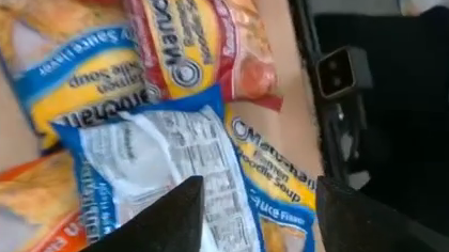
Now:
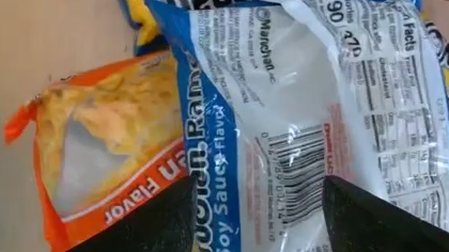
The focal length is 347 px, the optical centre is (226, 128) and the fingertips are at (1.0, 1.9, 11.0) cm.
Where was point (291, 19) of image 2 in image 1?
[141, 129]
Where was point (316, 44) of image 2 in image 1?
[156, 142]
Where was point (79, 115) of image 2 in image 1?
[5, 201]
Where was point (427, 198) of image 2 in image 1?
[234, 221]
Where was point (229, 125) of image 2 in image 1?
[109, 194]
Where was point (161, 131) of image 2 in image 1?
[64, 205]
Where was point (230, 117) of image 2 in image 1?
[109, 189]
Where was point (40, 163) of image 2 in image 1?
out of view
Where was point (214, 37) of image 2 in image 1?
[95, 143]
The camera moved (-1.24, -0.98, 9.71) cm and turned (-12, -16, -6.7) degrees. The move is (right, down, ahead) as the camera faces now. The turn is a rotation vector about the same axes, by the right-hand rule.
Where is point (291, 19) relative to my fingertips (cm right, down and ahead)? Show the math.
Same point in image 1: (141, 129)
Lens distortion: small
Corrected for the turn = (141, 129) rotated by (12, 16, 6.7) degrees = (244, 52)
Parallax in x = 244 - 291 = -47 px
Pixels from centre = 244 - 226 = 18 px
Depth = (focal length * move right - pixels from centre * move ahead) / parallax = (347 * (-1.24) - 18 * 9.71) / (-47) = (-430.28 - 174.78) / (-47) = -605.06 / (-47) = 12.9 cm
Right of the camera = (x - centre x) * depth / focal length = (291 - 226) * 12.9 / 347 = 2.4 cm
Down from the camera = (y - centre y) * depth / focal length = (19 - 128) * 12.9 / 347 = -4.1 cm
From the fingertips = (right, down, depth) - fingertips = (2.4, -4.1, 12.9) - (1.0, 1.9, 11.0) = (1.4, -6.0, 1.9) cm
Between the fingers? no
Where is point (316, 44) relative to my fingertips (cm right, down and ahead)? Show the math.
Same point in image 1: (156, 142)
Lens distortion: small
Corrected for the turn = (156, 142) rotated by (12, 16, 6.7) degrees = (257, 66)
Parallax in x = 257 - 316 = -59 px
Pixels from centre = 257 - 226 = 31 px
Depth = (focal length * move right - pixels from centre * move ahead) / parallax = (347 * (-1.24) - 31 * 9.71) / (-59) = (-430.28 - 301.01) / (-59) = -731.29 / (-59) = 12.4 cm
Right of the camera = (x - centre x) * depth / focal length = (316 - 226) * 12.4 / 347 = 3.2 cm
Down from the camera = (y - centre y) * depth / focal length = (44 - 128) * 12.4 / 347 = -3.0 cm
From the fingertips = (right, down, depth) - fingertips = (3.2, -3.0, 12.4) - (1.0, 1.9, 11.0) = (2.2, -4.9, 1.4) cm
Between the fingers? no
